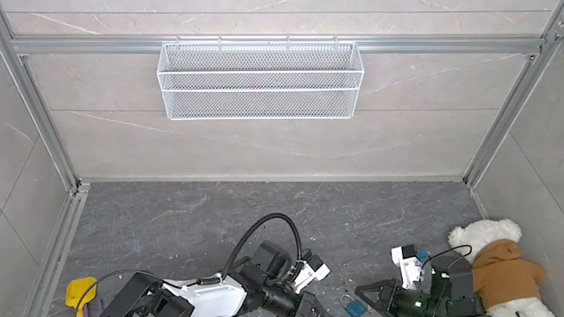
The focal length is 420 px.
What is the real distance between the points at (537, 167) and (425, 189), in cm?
28.2
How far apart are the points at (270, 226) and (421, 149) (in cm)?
48.6
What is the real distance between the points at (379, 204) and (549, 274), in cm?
42.6
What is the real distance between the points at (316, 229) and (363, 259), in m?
0.146
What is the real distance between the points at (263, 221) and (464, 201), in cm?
70.7
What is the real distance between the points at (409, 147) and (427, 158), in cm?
7.2
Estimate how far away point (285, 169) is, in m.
1.242
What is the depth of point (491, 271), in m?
0.965
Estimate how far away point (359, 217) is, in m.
1.150
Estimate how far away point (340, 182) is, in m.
1.230
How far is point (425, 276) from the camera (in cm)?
103.2
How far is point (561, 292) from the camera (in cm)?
94.5
